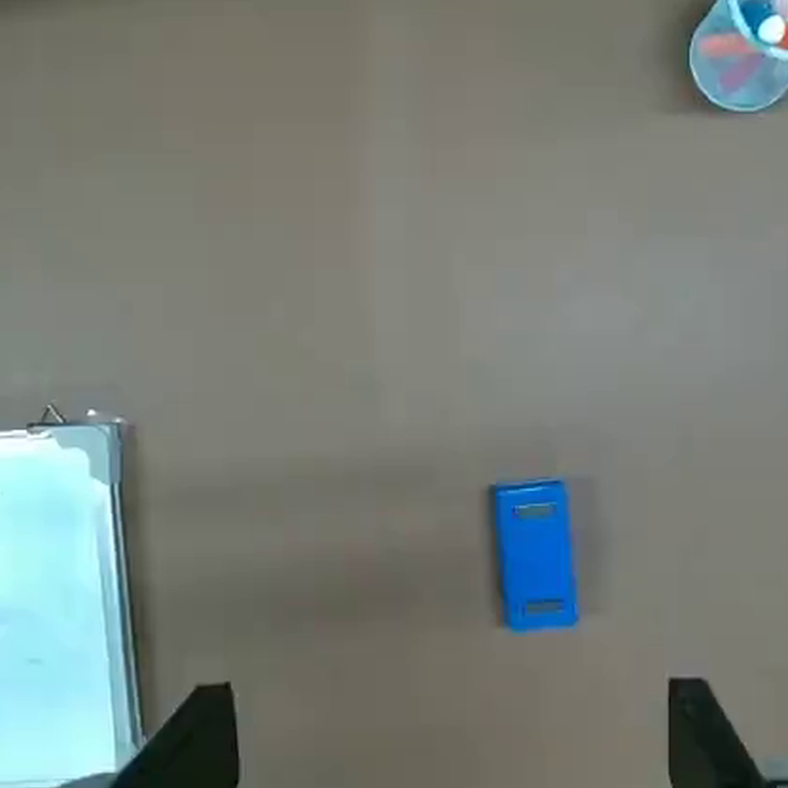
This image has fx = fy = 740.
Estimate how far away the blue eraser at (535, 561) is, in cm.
54.5
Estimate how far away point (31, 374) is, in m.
0.565
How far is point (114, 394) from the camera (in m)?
0.565
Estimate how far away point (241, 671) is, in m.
0.578
